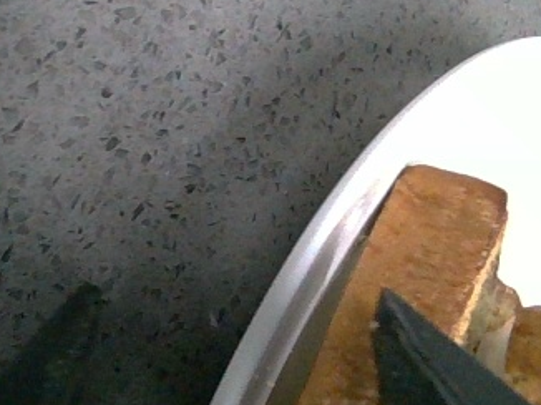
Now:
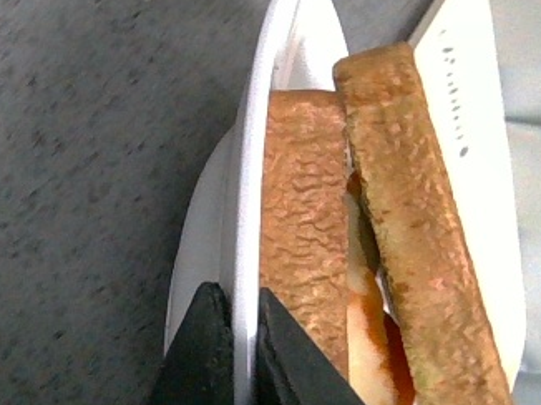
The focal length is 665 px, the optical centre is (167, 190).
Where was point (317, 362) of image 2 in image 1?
on the gripper
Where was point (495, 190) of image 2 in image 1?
out of view
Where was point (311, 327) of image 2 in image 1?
moved
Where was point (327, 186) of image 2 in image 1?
moved
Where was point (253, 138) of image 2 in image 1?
moved
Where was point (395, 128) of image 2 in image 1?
moved
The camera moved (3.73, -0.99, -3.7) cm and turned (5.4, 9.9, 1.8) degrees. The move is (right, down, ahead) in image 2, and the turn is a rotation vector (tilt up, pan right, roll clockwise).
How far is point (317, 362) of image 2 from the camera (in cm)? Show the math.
Match in image 1: it moves with the camera, so can't triangulate
Estimated depth ≈ 8.1 cm
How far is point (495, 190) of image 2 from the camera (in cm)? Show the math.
Match in image 1: out of view, so can't triangulate
Estimated depth ≈ 43.6 cm
